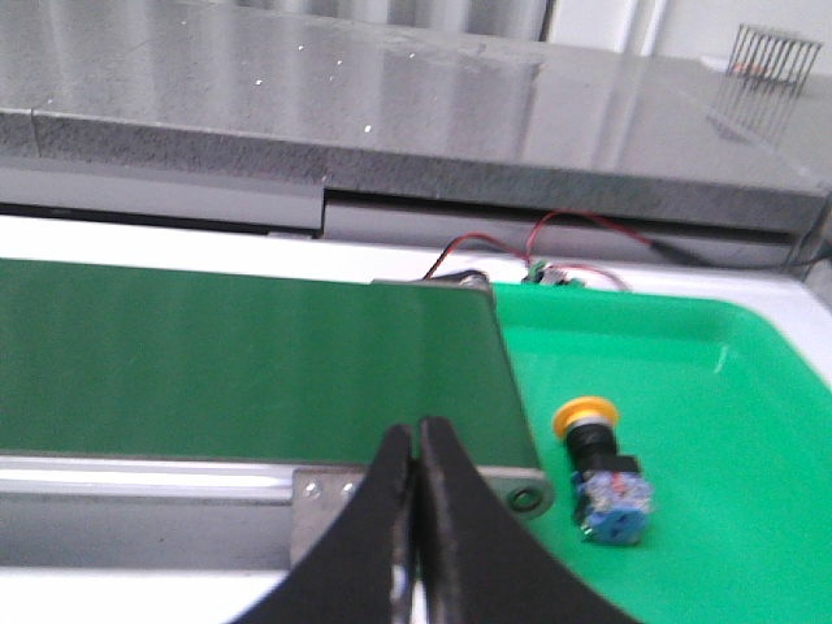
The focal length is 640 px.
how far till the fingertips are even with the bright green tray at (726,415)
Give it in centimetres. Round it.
roughly 28 centimetres
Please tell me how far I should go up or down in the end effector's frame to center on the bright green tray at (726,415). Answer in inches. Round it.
down 6 inches
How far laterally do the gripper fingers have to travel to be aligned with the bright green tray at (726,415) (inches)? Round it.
right 8 inches
